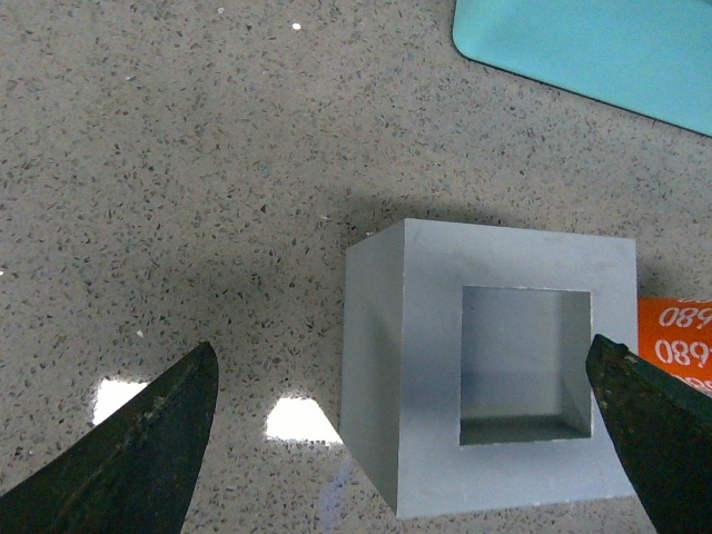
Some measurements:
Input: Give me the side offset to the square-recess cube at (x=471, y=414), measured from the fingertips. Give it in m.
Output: right by 0.029 m
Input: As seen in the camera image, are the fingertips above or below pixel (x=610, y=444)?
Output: above
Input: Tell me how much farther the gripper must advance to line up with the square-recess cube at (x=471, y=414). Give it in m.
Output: roughly 0.028 m
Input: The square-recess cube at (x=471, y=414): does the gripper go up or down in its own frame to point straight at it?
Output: down
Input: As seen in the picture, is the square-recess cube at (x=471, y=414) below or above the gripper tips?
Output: below
